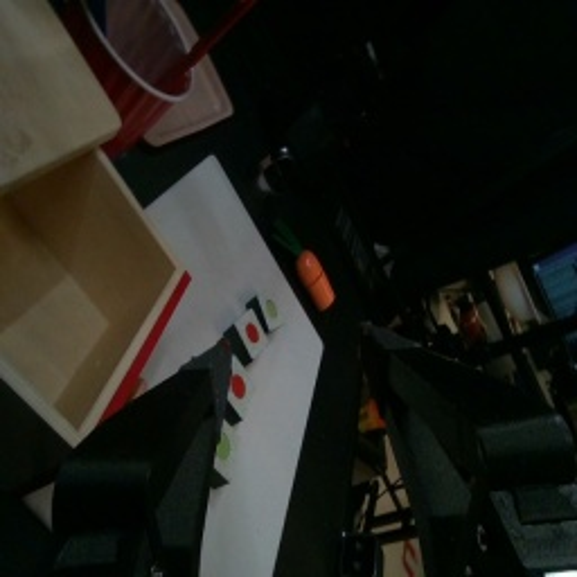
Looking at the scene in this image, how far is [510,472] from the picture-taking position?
0.07 meters

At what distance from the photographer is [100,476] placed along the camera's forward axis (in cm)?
7.0

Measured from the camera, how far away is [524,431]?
0.07 metres

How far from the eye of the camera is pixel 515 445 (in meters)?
0.07

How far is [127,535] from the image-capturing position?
0.07 m

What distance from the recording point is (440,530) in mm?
99
